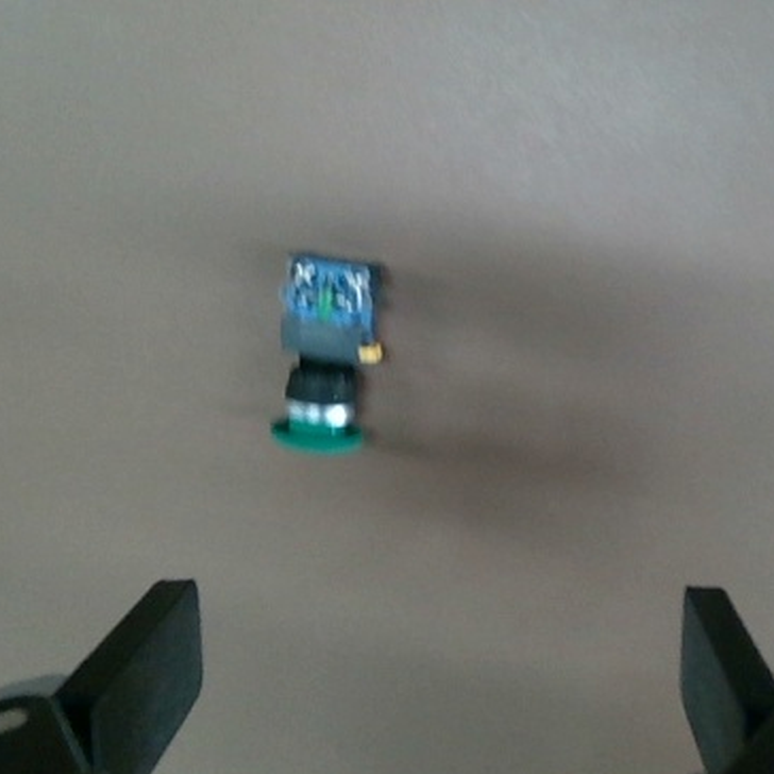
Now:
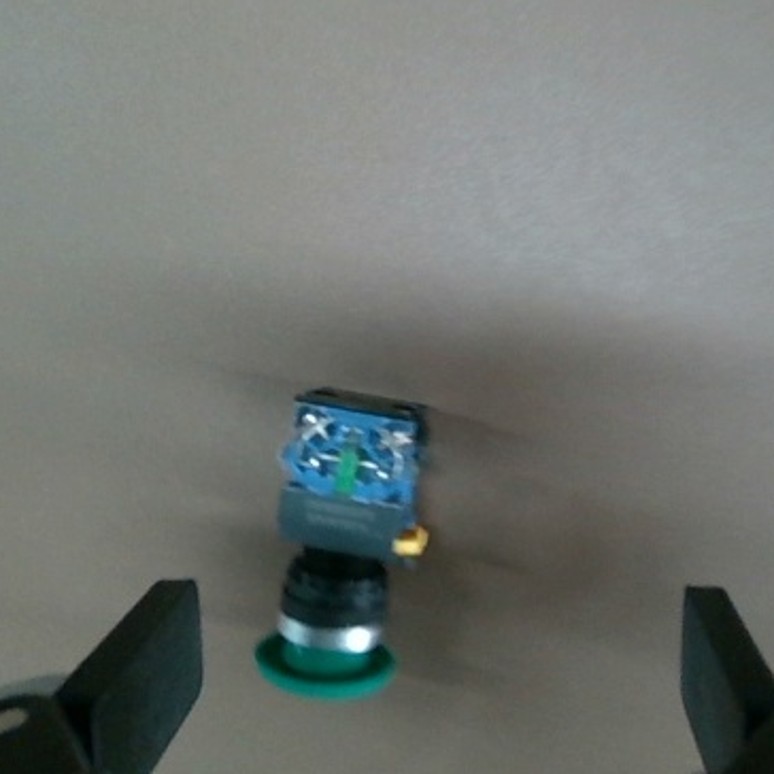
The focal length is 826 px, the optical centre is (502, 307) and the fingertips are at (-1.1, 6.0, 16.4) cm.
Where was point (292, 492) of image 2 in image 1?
[289, 318]
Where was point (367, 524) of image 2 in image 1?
[340, 339]
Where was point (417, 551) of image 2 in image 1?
[376, 359]
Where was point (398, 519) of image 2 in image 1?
[361, 336]
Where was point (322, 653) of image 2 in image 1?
[314, 425]
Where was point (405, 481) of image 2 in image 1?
[365, 310]
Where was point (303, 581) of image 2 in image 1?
[299, 377]
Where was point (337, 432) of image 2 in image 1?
[317, 276]
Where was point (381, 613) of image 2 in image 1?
[353, 400]
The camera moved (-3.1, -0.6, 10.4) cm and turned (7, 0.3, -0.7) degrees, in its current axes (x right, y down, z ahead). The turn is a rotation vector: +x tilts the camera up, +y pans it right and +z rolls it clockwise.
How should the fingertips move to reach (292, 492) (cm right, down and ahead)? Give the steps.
Match in image 1: (289, 318)
Lens distortion: small
Without the rotation = (289, 318) rotated by (-7, -0.3, 0.7) degrees = (282, 417)
Shift in y = 417 - 492 = -75 px
Pixels from centre = 417 - 307 = 110 px
Depth = (focal length * move down - pixels from centre * move ahead) / shift = (826 * (-0.6) - 110 * 10.4) / (-75) = (-495.6 - 1144) / (-75) = -1639.6 / (-75) = 21.9 cm
Right of the camera = (x - centre x) * depth / focal length = (292 - 502) * 21.9 / 826 = -5.6 cm
Down from the camera = (y - centre y) * depth / focal length = (492 - 307) * 21.9 / 826 = 4.9 cm
Offset = (right, down, depth) - fingertips = (-5.6, 4.9, 21.9) - (-1.1, 6.0, 16.4) = (-4.5, -1.1, 5.5) cm
Would closing now pinch that exact spot? no
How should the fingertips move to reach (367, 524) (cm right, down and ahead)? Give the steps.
Match in image 1: (340, 339)
Lens distortion: small
Without the rotation = (340, 339) rotated by (-7, -0.3, 0.7) degrees = (332, 439)
Shift in y = 439 - 524 = -85 px
Pixels from centre = 439 - 307 = 132 px
Depth = (focal length * move down - pixels from centre * move ahead) / shift = (826 * (-0.6) - 132 * 10.4) / (-85) = (-495.6 - 1372.8) / (-85) = -1868.4 / (-85) = 22.0 cm
Right of the camera = (x - centre x) * depth / focal length = (367 - 502) * 22.0 / 826 = -3.6 cm
Down from the camera = (y - centre y) * depth / focal length = (524 - 307) * 22.0 / 826 = 5.8 cm
Offset = (right, down, depth) - fingertips = (-3.6, 5.8, 22.0) - (-1.1, 6.0, 16.4) = (-2.5, -0.2, 5.6) cm
Would closing now pinch that exact spot? no
